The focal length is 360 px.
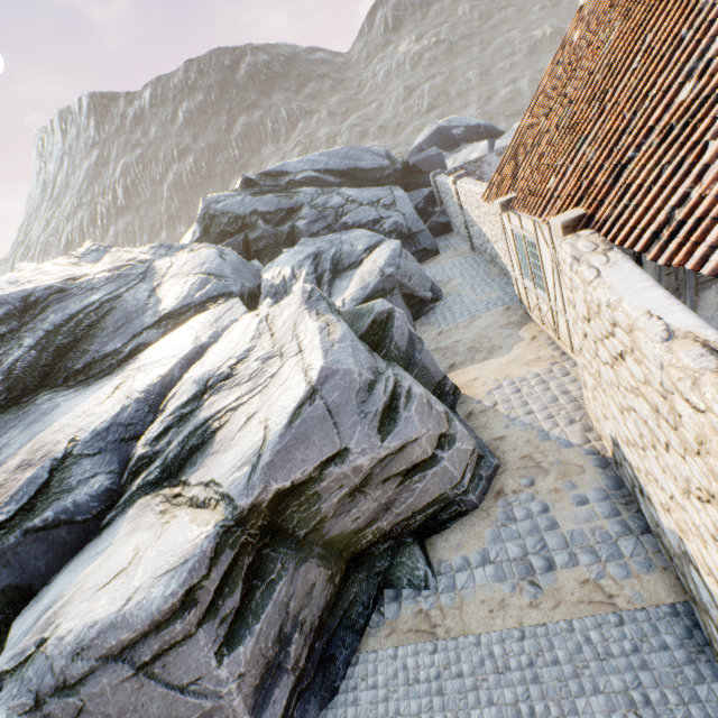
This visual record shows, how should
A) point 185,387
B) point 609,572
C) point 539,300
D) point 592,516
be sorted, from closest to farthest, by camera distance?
point 609,572, point 592,516, point 185,387, point 539,300

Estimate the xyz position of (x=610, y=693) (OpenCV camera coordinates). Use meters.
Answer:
(2.33, 3.10, 3.33)

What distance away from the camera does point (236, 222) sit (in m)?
19.1

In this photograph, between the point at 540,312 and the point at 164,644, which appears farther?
the point at 540,312

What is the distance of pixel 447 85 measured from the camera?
2408 inches

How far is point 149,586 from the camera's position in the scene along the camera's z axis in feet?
12.0

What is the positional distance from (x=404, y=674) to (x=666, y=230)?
18.3 feet

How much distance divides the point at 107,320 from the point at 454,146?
2671 centimetres

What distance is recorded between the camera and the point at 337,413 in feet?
14.7

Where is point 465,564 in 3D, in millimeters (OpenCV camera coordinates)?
(1429, 2775, 4840)

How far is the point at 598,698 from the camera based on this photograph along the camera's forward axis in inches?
131

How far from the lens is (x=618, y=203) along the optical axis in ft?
14.6

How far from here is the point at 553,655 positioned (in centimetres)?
371

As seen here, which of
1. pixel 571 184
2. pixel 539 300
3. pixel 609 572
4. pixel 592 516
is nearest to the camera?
pixel 609 572

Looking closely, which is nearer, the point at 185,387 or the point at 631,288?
the point at 631,288

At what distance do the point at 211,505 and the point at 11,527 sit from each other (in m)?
3.49

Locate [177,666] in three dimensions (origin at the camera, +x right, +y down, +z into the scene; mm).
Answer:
(-1773, 3014, 3514)

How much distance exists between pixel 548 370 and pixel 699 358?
523cm

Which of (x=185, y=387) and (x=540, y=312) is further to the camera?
(x=540, y=312)

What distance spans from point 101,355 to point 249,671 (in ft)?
31.8

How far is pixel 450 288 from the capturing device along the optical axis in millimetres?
13383

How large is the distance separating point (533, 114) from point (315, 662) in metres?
11.0

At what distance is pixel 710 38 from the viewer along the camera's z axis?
394cm
